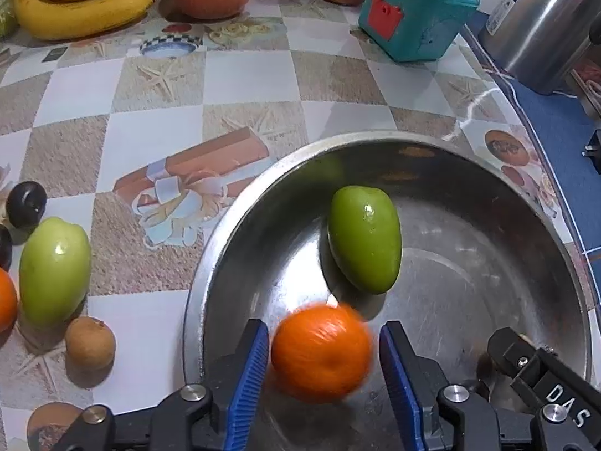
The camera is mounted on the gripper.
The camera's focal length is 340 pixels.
Measuring x from the photo's centre, increasing to the right, is the small brown fruit at pixel x=88, y=337's horizontal error negative or positive?
[a] positive
[b] negative
b
In the camera's view, which way would the green fruit at pixel x=362, y=227 need to slide to line up with the small brown fruit at pixel x=88, y=337: right or left?
[a] left
[b] right
a
